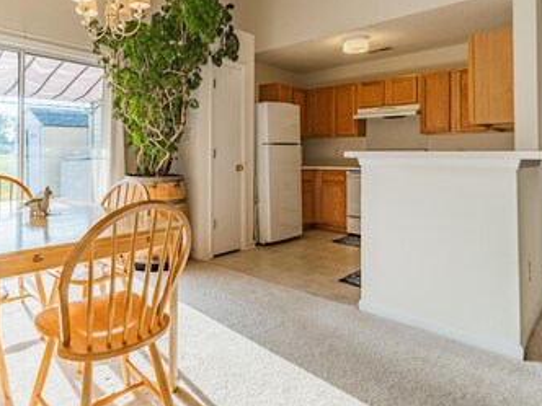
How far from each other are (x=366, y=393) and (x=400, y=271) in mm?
957

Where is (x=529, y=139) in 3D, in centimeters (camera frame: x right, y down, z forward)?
(159, -45, 297)

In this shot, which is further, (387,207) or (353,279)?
(353,279)

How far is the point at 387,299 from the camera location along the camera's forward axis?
2806 mm

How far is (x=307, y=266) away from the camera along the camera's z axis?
3.84 m

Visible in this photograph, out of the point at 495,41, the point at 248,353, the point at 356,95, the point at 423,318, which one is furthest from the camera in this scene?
the point at 356,95

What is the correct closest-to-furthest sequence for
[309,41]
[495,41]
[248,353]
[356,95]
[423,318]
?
[248,353], [423,318], [495,41], [309,41], [356,95]

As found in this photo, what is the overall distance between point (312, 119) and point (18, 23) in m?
4.02

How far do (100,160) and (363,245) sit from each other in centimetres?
240

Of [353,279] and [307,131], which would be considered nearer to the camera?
[353,279]

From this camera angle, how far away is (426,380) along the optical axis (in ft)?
6.99

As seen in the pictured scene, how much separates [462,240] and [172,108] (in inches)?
91.2

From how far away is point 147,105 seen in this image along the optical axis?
323 cm

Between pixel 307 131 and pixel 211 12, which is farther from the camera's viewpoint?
pixel 307 131

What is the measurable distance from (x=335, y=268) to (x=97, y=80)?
9.39ft

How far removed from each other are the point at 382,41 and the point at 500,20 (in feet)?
3.17

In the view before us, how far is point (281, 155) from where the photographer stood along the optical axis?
15.2 feet

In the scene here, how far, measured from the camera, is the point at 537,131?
295 cm

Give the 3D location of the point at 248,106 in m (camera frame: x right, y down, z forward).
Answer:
(-0.27, -1.06, 4.22)

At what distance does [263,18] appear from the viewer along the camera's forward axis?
14.2ft

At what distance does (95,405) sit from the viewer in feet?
4.45

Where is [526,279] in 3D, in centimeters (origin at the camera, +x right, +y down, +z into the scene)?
(131, 38, 259)

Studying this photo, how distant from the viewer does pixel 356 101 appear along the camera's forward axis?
17.9 ft
